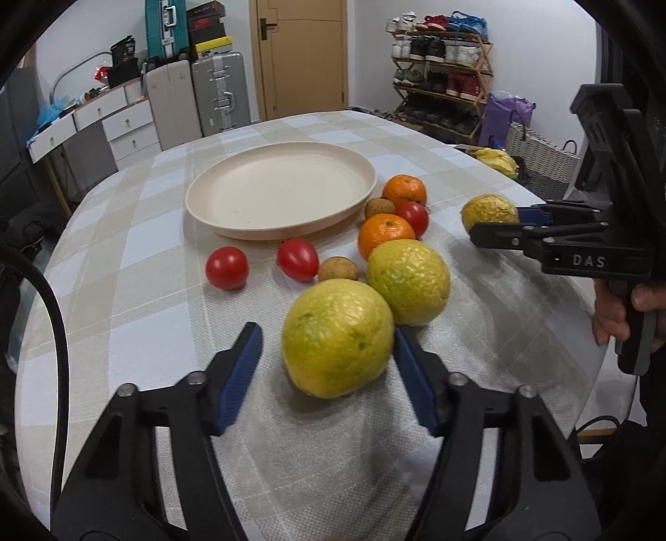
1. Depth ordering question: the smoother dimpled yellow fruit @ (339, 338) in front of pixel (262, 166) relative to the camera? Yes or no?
Yes.
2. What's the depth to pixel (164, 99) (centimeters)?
126.6 centimeters.
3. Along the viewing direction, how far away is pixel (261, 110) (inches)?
84.8 inches.
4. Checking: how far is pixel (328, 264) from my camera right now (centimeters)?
18.6 centimeters.
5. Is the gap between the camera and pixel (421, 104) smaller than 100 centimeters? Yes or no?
No.
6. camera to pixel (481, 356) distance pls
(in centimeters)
15.1 centimeters.
